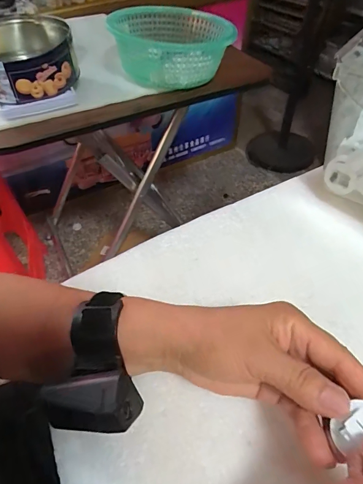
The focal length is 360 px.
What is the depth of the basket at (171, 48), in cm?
71.9
